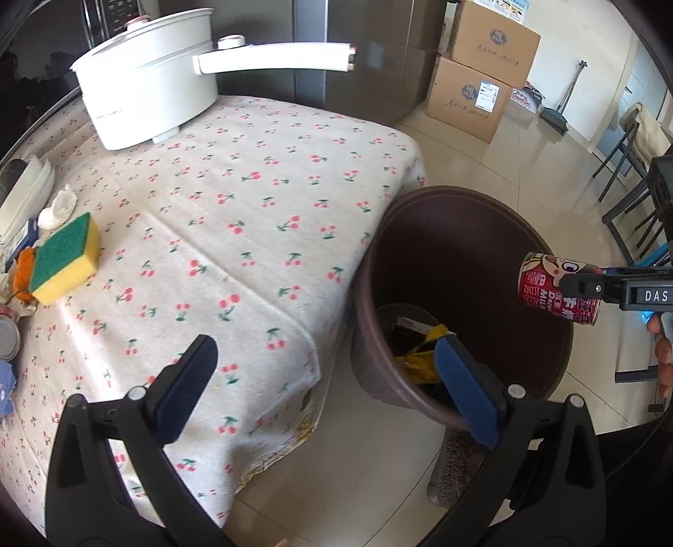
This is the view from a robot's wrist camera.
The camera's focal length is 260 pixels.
- Which sits further from the lens, the yellow wrapper at (421, 362) or the cherry-print cloth at (253, 211)?
- The yellow wrapper.
- In this picture, how far from the camera is pixel (449, 88) (meters)?
- 0.796m.
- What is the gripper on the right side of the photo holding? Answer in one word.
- Can
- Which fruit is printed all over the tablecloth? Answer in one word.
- Cherries
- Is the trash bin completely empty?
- No, there's something yellow inside.
- How do the white pot at (147, 84) and pixel (205, 299) compare, which is closer to the camera?
- Pixel (205, 299).
- what is distance of pixel (499, 171) to the camera
Give it in meters.
- 0.782m.
